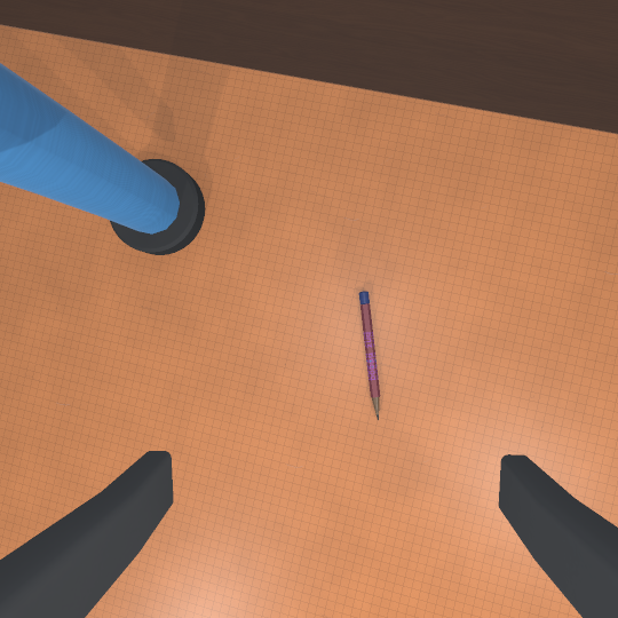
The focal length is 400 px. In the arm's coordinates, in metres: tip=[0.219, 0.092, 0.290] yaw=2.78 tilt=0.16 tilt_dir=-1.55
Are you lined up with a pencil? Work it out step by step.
Pencil: pixel (370, 350)
Spot straight below the gripper: (351, 369)
Gap right in the picture ≈ 0.018 m
Gap up in the picture ≈ 0.018 m
Picture right, in the arm's axes = (cos(yaw), sin(yaw)) = (cos(2.78), sin(2.78)) = (-0.935, 0.354)
Picture up, in the arm's axes = (-sin(yaw), cos(yaw)) = (-0.354, -0.935)
Move = gap right × picture right + gap up × picture up = 0.018 × (-0.935, 0.354) + 0.018 × (-0.354, -0.935) = (-0.023, -0.010) m
Goal = tip + move = (0.219, 0.092) + (-0.023, -0.010) = (0.196, 0.082) m
Distance to move = √((-0.023)² + (-0.010)²) = 0.025 m
Lined up (within 0.02 m)? 0.025 ≥ 0.02, so no
